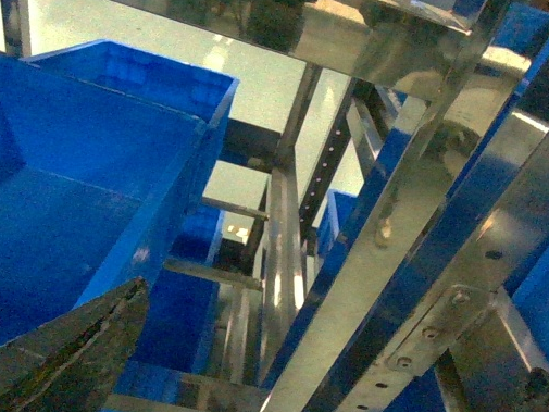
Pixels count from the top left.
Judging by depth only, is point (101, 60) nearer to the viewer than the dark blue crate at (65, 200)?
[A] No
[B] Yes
A
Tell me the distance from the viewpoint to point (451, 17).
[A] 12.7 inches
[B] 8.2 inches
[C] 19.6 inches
B
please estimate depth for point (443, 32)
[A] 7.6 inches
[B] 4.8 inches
A
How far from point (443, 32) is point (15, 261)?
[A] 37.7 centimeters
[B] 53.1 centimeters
B
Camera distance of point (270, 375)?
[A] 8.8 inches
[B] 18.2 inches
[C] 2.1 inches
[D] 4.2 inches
B
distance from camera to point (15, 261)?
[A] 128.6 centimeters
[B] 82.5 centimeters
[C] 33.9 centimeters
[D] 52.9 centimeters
D
